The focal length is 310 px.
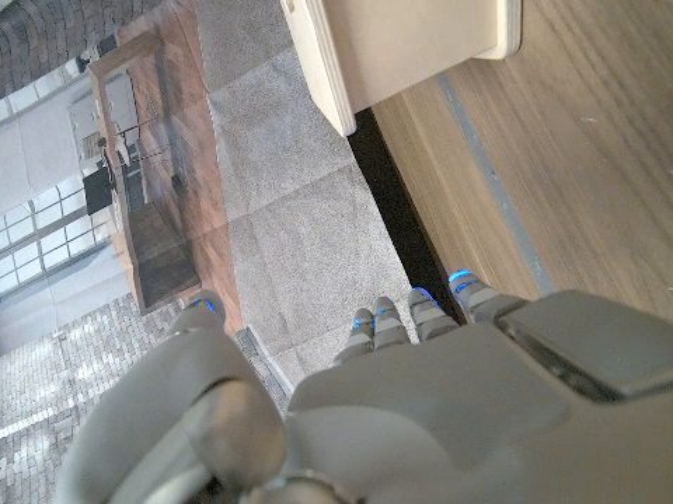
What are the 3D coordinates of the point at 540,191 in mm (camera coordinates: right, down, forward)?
(133, -36, 223)

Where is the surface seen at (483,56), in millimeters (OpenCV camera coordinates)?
(91, -113, 213)

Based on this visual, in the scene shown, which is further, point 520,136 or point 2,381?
point 2,381

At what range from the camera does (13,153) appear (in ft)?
1.950

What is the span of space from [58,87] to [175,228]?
0.423 meters

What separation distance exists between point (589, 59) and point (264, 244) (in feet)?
1.389

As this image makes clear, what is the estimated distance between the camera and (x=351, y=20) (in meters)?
0.174

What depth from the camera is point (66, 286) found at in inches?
20.74

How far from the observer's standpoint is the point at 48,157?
0.582m

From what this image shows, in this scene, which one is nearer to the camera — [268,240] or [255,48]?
[268,240]

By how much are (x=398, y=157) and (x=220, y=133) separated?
313mm

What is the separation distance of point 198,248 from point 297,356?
24.0cm

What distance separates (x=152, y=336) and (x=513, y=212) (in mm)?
533

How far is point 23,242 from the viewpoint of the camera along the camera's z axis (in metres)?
0.553

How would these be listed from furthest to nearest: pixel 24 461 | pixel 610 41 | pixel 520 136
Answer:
pixel 24 461
pixel 520 136
pixel 610 41

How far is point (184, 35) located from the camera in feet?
1.960

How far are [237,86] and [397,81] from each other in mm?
465

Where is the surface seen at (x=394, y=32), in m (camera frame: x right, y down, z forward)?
(0.031, -0.111, 0.182)

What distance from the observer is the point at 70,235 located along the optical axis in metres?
0.545

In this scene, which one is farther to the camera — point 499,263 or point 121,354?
point 121,354

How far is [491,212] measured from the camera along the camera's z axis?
11.60 inches

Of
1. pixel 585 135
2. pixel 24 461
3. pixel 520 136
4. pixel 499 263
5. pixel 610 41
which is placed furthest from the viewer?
pixel 24 461

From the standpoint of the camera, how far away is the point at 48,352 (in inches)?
19.98
